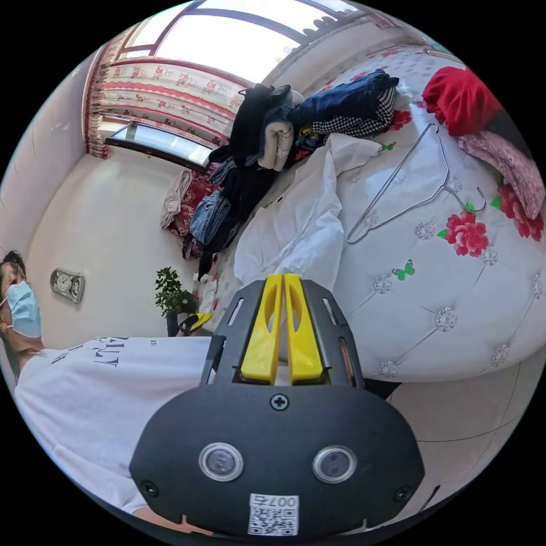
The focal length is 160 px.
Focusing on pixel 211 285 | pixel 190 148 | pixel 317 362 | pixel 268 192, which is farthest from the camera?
pixel 190 148

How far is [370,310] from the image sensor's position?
0.273m

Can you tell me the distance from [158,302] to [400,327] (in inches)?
69.51

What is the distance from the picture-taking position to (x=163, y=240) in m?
1.833

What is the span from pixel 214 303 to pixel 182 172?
5.738 ft

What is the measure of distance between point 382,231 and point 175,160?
232.8cm

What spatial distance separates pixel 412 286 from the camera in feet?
0.721

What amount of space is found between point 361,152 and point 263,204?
0.663 m

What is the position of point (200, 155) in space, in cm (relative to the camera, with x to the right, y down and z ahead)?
(-102.0, -166.2, 177.2)

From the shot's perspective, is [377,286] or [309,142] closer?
[377,286]

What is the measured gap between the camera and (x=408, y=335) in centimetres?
19.9

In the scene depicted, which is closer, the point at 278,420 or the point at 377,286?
the point at 278,420

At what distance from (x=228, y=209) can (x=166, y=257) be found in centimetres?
137.1

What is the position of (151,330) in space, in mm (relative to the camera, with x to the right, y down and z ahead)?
(-1469, 674, 1522)

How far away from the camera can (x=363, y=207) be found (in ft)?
1.147

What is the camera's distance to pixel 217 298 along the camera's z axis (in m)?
1.099

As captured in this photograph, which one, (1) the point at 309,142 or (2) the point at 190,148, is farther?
(2) the point at 190,148

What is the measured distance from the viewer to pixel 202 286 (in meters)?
1.736

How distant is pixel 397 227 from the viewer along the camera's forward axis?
26.9 cm

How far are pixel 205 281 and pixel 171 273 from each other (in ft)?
1.203

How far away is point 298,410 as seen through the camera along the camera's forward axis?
40 millimetres

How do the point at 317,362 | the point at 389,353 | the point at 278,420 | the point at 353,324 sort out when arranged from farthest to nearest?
the point at 353,324 → the point at 389,353 → the point at 317,362 → the point at 278,420

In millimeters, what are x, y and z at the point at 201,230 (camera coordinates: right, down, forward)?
(-519, -310, 1075)
